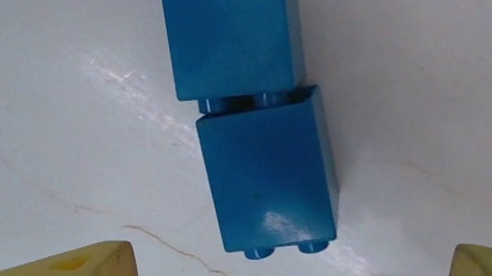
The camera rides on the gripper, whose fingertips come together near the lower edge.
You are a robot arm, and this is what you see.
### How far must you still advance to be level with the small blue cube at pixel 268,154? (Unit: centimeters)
3.2 centimeters.

